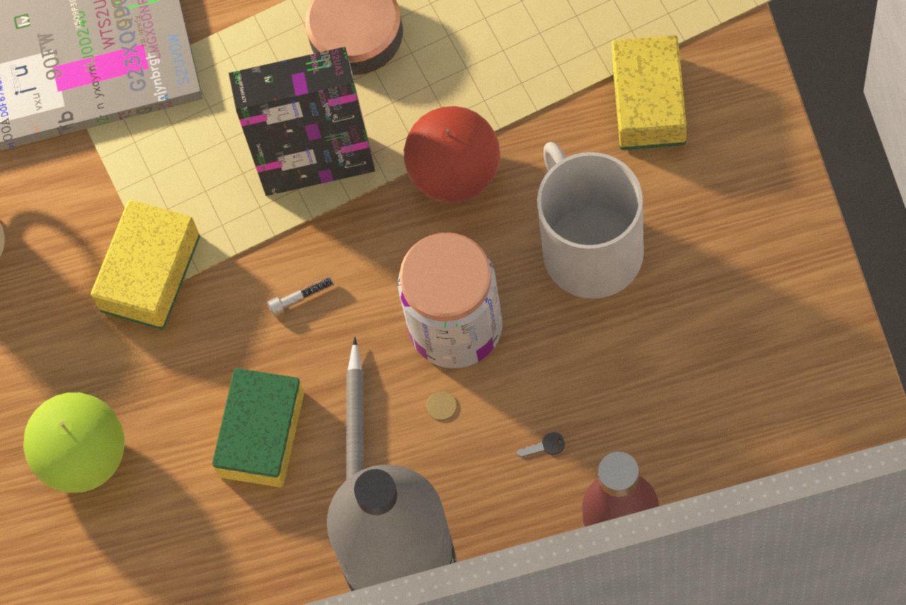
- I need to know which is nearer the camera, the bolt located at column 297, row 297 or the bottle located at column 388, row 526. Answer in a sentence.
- Between the bolt located at column 297, row 297 and the bottle located at column 388, row 526, the one closer to the camera is the bottle.
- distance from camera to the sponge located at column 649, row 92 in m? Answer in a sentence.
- The distance between the lens and the sponge located at column 649, row 92 is 2.29 m.
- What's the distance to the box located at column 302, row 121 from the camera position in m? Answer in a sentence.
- Seen from the camera, the box located at column 302, row 121 lies at a depth of 2.21 m.
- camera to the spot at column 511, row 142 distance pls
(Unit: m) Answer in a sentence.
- The spot at column 511, row 142 is at a depth of 2.33 m.
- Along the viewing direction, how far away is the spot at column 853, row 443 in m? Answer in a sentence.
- The spot at column 853, row 443 sits 2.21 m from the camera.
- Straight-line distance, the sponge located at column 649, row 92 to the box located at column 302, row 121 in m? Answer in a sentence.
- The sponge located at column 649, row 92 and the box located at column 302, row 121 sit about 0.31 m from each other.
